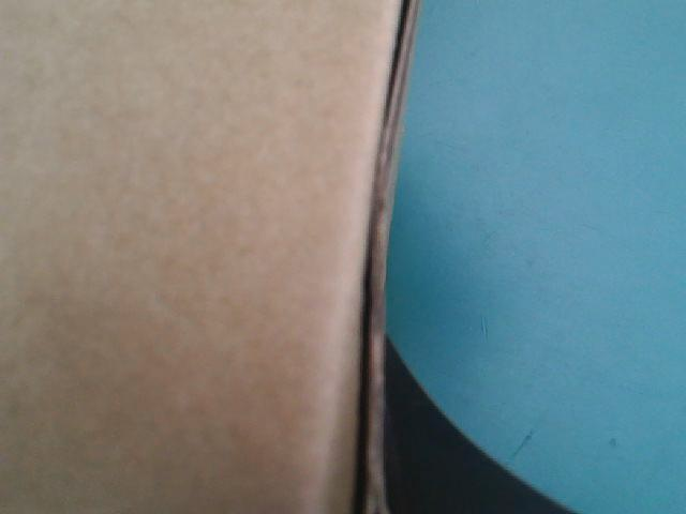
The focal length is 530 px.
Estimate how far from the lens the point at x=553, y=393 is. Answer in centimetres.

About 24.8 centimetres.

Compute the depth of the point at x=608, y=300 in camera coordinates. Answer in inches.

About 9.6 inches.

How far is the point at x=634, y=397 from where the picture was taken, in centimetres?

About 24.3 centimetres.

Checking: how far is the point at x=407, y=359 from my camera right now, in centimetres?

About 25.8 centimetres.

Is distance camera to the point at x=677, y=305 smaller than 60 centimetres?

Yes.

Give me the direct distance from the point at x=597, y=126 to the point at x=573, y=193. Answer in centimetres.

About 3.2 centimetres.

